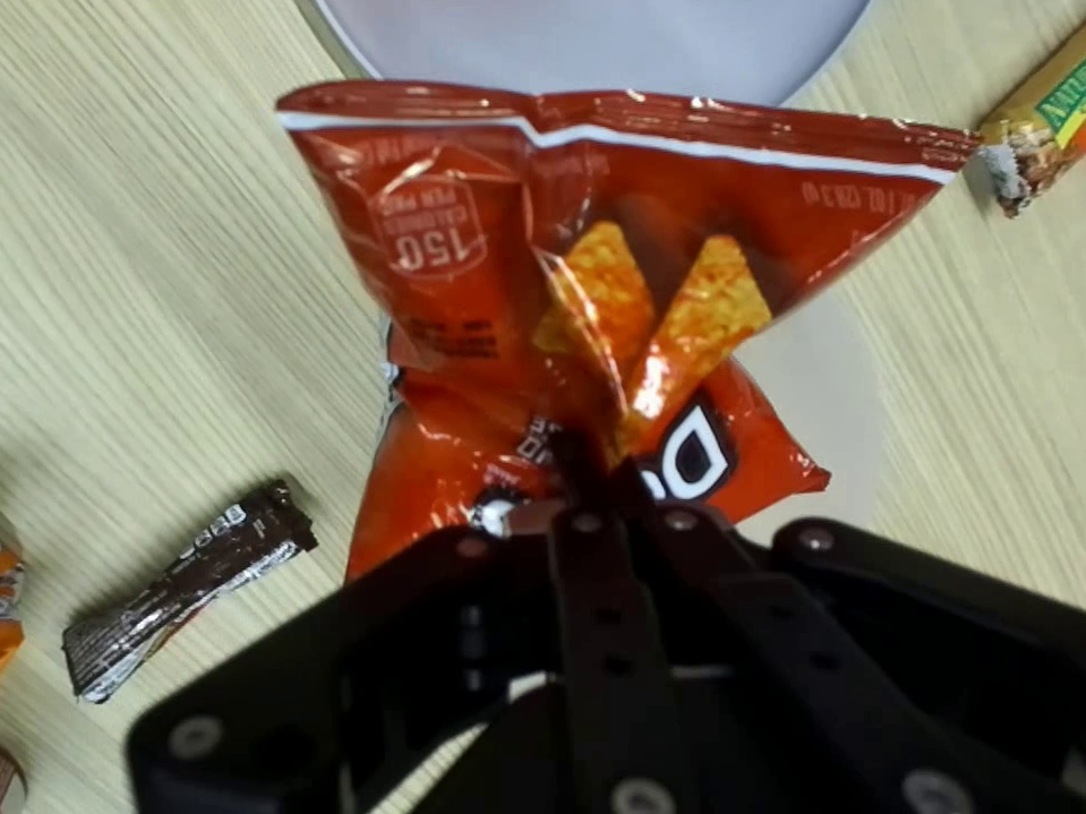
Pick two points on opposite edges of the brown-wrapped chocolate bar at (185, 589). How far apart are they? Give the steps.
True span ≈ 12.0 cm
Edge pixels: (70, 674), (297, 507)
Span in the image = sqrt((297 - 70)^2 + (674 - 507)^2) = 282 px
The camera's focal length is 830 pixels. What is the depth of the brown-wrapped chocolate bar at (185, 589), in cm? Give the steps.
Depth = focal length * true span / span in the image = 830 * 12.0 / 282 = 35.3 cm
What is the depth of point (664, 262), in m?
0.133
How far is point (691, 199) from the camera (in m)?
0.131
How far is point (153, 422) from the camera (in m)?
0.362
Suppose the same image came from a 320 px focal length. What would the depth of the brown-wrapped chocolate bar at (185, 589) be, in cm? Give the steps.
Depth = focal length * true span / span in the image = 320 * 12.0 / 282 = 13.6 cm
